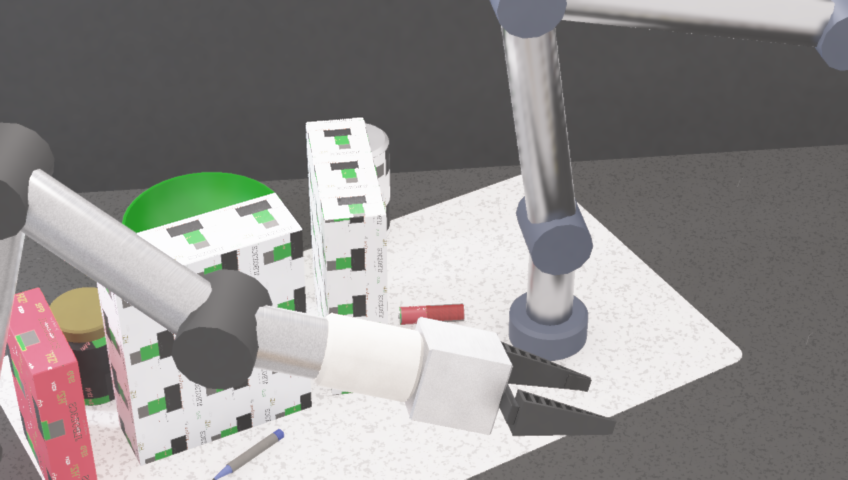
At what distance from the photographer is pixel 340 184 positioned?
1.50 m

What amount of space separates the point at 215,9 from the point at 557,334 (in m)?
0.66

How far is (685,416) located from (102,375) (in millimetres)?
548

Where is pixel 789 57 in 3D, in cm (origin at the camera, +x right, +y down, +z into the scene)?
(46.8, -23.4, 212.6)

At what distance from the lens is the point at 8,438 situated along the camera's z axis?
1542mm

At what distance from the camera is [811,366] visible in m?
1.62

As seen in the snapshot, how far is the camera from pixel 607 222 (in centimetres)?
180.4

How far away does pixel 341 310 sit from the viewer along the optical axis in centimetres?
152.3

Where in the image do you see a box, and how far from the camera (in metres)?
(346,223), 1.463 metres

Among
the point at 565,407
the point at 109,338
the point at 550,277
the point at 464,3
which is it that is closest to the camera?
the point at 565,407

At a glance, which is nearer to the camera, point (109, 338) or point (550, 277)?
point (109, 338)

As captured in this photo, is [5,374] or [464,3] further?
[464,3]

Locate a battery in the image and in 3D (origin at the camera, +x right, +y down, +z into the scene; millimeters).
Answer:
(432, 312), at (8, 72, 1659)

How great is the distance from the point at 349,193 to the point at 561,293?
24.2 cm

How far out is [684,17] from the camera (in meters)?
1.45

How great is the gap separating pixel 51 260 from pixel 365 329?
2.259 ft

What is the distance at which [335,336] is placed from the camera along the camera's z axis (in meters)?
1.15

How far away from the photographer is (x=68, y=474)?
145.0 centimetres

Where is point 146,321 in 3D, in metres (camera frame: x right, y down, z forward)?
(-0.237, 0.070, 1.419)
